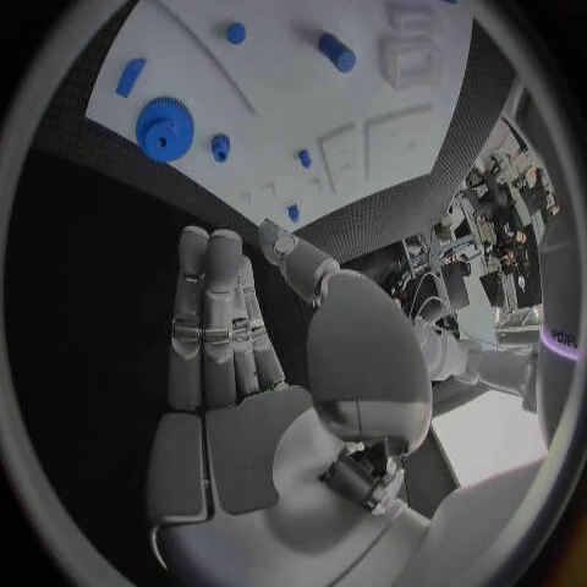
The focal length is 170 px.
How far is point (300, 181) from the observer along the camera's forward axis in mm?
242

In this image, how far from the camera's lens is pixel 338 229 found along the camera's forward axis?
429mm

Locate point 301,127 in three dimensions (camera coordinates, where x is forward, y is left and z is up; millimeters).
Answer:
(157, -15, 157)

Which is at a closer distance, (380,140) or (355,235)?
(380,140)

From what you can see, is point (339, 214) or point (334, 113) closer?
point (334, 113)

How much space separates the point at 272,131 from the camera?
155 mm

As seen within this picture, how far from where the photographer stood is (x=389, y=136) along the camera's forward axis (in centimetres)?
16.9

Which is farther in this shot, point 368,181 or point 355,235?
point 355,235

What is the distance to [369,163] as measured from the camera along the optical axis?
0.218 metres

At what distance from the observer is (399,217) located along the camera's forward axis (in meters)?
0.416

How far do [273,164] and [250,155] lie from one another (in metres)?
0.036

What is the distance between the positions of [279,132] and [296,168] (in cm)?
6.1

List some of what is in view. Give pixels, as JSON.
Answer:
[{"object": "blue gear", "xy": [162, 129]}]

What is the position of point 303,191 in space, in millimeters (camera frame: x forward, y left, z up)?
(266, -26, 142)

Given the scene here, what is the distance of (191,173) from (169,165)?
0.031 meters

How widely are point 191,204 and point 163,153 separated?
112mm

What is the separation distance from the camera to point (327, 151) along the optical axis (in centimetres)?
18.8

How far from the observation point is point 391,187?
11.29 inches
